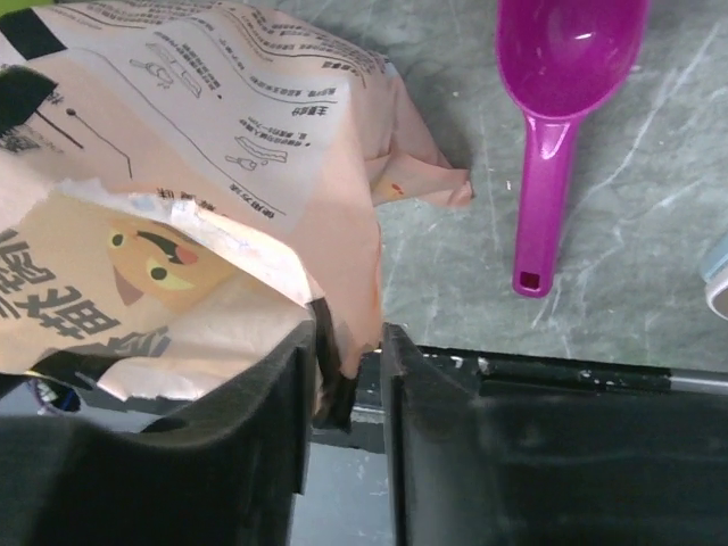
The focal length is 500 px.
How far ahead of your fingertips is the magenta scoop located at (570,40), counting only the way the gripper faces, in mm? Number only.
144
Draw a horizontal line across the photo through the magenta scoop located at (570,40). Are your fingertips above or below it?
Below.
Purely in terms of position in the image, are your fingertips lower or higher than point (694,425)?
Higher.
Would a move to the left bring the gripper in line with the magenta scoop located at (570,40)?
No.
